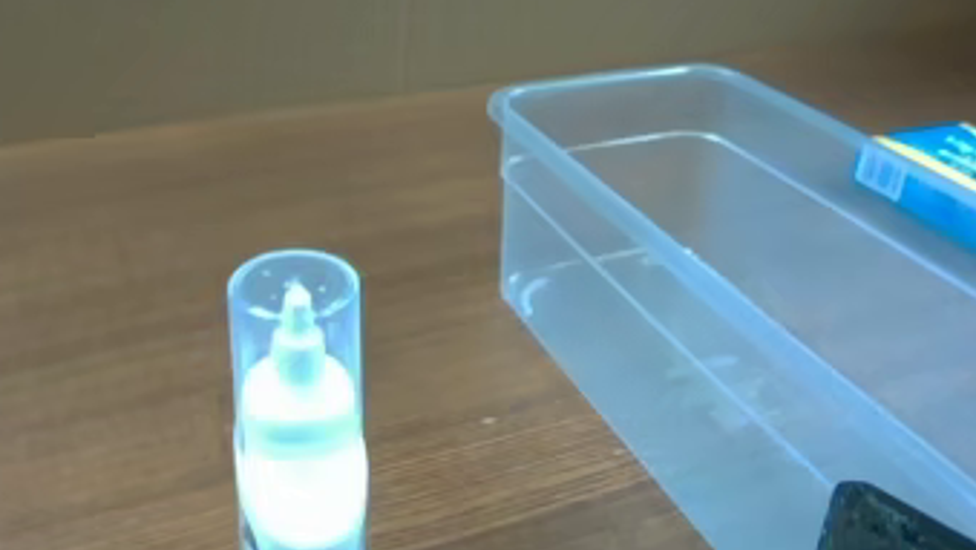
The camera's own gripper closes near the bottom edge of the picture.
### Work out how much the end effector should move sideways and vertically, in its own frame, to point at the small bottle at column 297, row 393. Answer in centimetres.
1.4 to the left and 4.3 down

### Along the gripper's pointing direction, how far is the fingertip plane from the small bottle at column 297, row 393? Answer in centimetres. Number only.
7.8

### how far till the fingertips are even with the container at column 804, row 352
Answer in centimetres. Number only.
13.3

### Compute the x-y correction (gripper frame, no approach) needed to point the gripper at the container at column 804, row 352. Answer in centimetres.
11.4 to the right and 7.3 down

